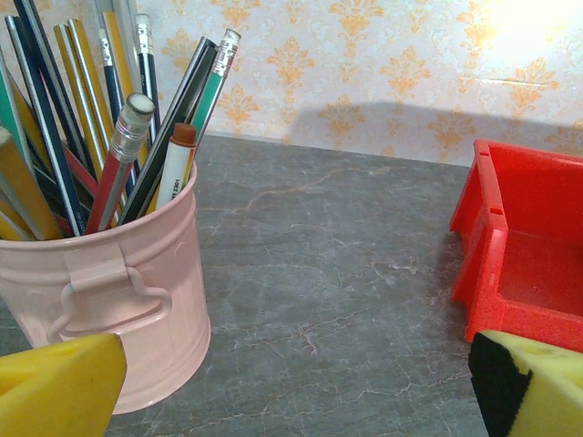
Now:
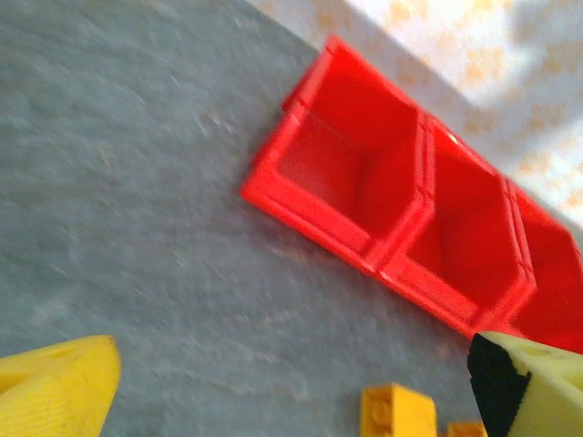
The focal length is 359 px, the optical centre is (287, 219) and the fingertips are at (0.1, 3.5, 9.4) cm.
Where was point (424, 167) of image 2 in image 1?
out of view
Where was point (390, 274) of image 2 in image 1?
out of view
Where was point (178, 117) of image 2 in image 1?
[358, 275]
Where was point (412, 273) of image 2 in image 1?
out of view
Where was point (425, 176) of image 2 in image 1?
out of view
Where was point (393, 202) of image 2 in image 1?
out of view
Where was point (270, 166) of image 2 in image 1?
[491, 292]
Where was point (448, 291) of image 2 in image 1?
out of view
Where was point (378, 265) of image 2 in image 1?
out of view
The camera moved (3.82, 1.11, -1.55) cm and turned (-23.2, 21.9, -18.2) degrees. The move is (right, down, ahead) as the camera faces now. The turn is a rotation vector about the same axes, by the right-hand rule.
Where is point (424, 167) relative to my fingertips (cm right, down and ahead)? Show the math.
Match in image 1: out of view, so can't triangulate
Depth ≈ 30.1 cm
Right of the camera = (x - centre x) · depth / focal length = (424 - 287) · 30.1 / 359 = 11.5 cm
Down from the camera = (y - centre y) · depth / focal length = (167 - 219) · 30.1 / 359 = -4.4 cm
From the fingertips = (right, down, depth) - fingertips = (11.5, -4.4, 30.1) - (0.1, 3.5, 9.4) = (11.4, -7.9, 20.7) cm
Is that point where the fingertips would close? no
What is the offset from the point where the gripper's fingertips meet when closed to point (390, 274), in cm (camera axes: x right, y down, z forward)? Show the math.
Match in image 1: out of view, so can't triangulate
Depth ≈ 27.9 cm
Right of the camera = (x - centre x) · depth / focal length = (390 - 287) · 27.9 / 359 = 8.0 cm
Down from the camera = (y - centre y) · depth / focal length = (274 - 219) · 27.9 / 359 = 4.3 cm
From the fingertips = (right, down, depth) - fingertips = (8.0, 4.3, 27.9) - (0.1, 3.5, 9.4) = (7.9, 0.8, 18.5) cm
Is that point where the fingertips would close? no
